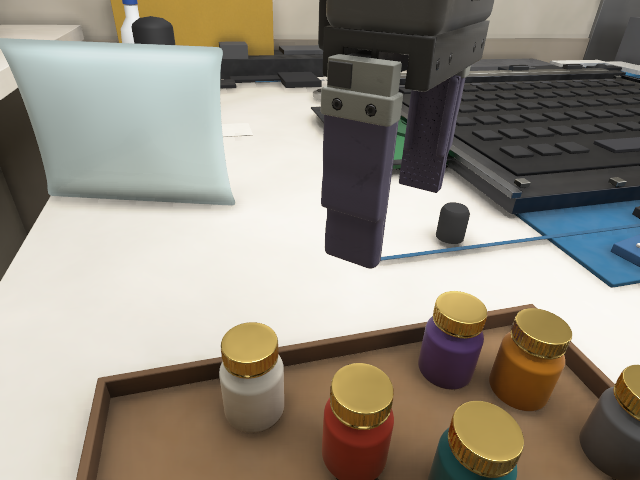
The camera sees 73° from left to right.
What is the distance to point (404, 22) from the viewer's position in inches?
6.35

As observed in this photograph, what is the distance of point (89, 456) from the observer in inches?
13.30

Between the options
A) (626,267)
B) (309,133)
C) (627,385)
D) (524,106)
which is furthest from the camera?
(524,106)

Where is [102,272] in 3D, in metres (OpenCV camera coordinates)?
(-0.298, 0.045, 0.587)

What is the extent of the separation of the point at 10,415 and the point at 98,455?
11.4cm

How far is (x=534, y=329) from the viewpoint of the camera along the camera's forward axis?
382 mm

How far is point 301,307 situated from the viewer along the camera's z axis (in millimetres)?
539

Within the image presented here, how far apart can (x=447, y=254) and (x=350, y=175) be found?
1.637 ft

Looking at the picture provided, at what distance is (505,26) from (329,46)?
2.23 meters

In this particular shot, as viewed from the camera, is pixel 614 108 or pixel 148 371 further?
pixel 614 108

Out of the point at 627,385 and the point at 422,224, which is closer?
the point at 627,385

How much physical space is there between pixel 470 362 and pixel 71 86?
0.67 meters

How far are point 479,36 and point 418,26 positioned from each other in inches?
3.03

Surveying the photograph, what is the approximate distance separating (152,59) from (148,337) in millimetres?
408

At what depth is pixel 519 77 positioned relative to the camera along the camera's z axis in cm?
153.2

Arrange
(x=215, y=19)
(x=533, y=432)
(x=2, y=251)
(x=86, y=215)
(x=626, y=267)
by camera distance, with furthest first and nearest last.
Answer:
1. (x=2, y=251)
2. (x=215, y=19)
3. (x=86, y=215)
4. (x=626, y=267)
5. (x=533, y=432)

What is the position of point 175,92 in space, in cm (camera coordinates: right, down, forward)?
(-21.9, -22.3, 64.8)

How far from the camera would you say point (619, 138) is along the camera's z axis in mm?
1000

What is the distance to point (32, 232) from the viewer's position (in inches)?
26.30

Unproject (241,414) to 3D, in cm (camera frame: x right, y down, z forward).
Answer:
(-6.8, 15.0, 36.9)

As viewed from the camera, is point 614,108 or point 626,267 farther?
point 614,108

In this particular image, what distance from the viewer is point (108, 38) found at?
1.64 metres

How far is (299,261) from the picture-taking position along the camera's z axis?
0.62 meters
